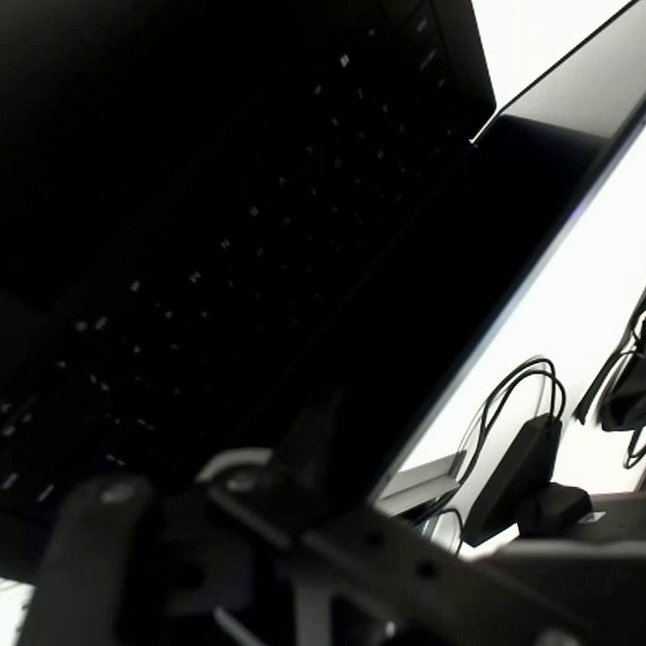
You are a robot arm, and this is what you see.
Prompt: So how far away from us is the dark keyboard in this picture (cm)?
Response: 28.6

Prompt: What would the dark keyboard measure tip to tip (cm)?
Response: 28.6

